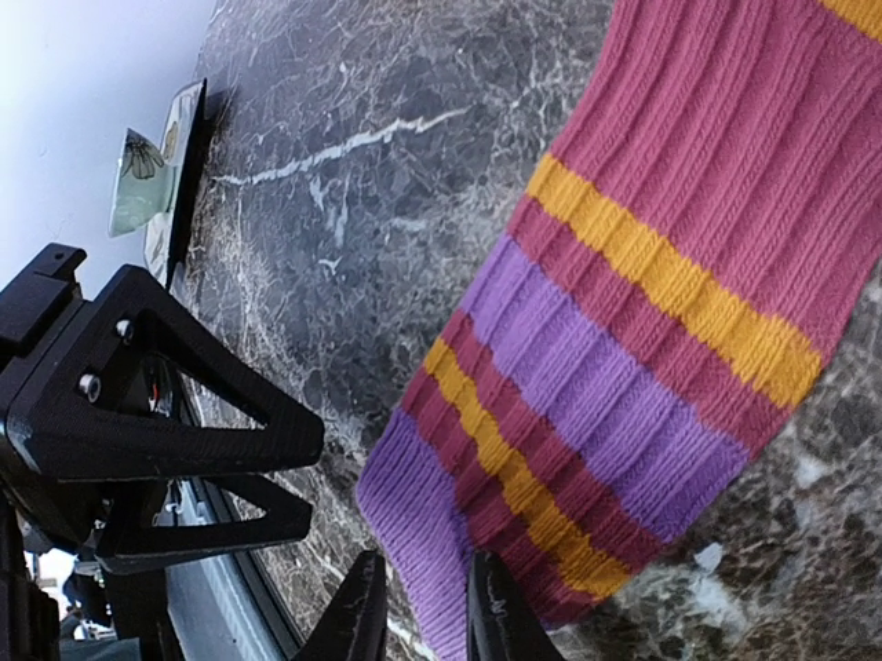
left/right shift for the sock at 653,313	right by 4 centimeters
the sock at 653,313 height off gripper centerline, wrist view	up by 6 centimeters
